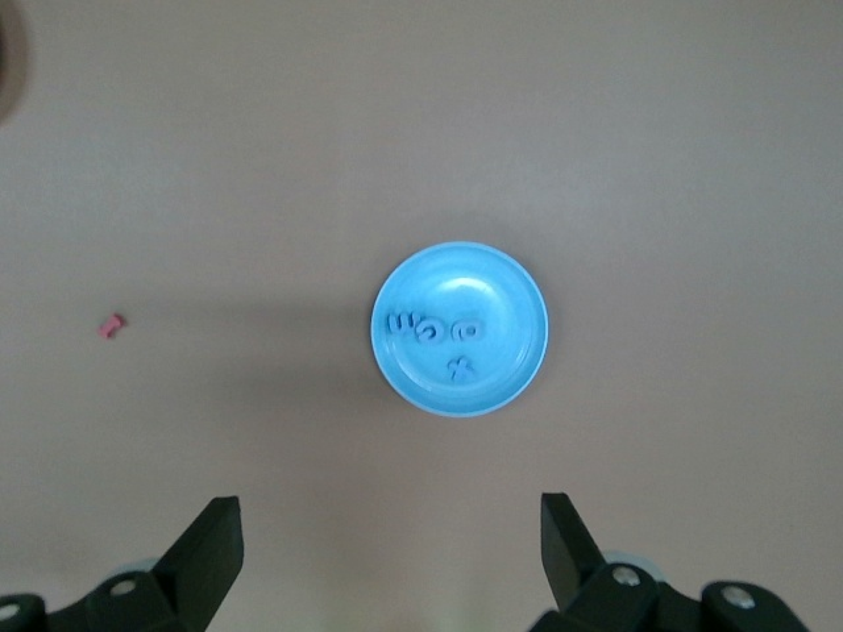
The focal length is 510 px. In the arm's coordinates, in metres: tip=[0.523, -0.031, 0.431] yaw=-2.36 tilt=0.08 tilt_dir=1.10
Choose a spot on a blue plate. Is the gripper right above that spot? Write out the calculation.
Blue plate: pixel (461, 312)
Spot straight below the gripper: (439, 317)
Error right in the picture ≈ 0.025 m
Error up in the picture ≈ 0.006 m
Picture right, in the arm's axes = (cos(yaw), sin(yaw)) = (cos(-2.36), sin(-2.36)) = (-0.710, -0.704)
Picture up, in the arm's axes = (-sin(yaw), cos(yaw)) = (0.704, -0.710)
Move = error right × picture right + error up × picture up = 0.025 × (-0.710, -0.704) + 0.006 × (0.704, -0.710) = (-0.014, -0.022) m
Goal = tip + move = (0.523, -0.031) + (-0.014, -0.022) = (0.509, -0.053) m
Distance to move = √((-0.014)² + (-0.022)²) = 0.026 m
Lined up (within 0.02 m)? 0.026 ≥ 0.02, so no
